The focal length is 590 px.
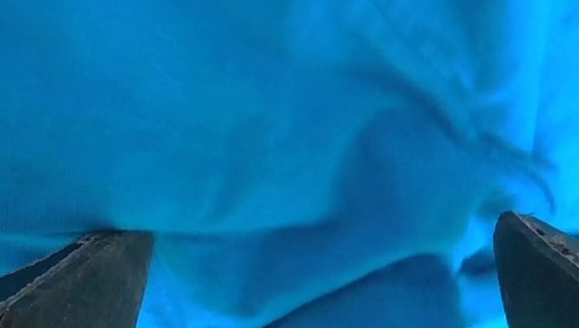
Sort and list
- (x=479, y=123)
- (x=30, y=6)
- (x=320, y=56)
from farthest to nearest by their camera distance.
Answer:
(x=479, y=123) > (x=320, y=56) > (x=30, y=6)

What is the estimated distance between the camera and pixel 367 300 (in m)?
0.177

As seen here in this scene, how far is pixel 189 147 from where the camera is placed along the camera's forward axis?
0.462 ft

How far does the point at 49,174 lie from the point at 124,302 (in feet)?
0.107

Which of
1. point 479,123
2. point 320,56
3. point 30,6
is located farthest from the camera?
point 479,123

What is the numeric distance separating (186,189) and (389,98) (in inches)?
2.19

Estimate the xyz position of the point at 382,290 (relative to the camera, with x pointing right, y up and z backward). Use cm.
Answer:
(2.9, -3.8, -17.7)

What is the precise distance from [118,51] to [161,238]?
51mm

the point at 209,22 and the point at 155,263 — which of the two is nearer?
the point at 209,22

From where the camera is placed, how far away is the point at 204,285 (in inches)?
6.44

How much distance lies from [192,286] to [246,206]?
29 mm

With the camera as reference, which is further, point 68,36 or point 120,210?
point 120,210

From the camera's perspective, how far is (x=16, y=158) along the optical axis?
0.131 meters

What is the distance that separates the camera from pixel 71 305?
0.347 feet

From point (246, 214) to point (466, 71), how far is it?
2.69 inches

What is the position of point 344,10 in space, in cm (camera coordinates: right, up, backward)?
(1.3, 3.5, -13.3)

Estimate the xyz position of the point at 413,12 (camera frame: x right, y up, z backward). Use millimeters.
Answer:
(30, 36, -139)

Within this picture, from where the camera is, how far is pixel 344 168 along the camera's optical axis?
0.519ft

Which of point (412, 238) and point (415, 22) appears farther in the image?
point (412, 238)

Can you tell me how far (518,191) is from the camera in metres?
0.177

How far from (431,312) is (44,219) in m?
0.114

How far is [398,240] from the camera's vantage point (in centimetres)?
16.6

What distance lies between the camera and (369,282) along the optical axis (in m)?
0.177
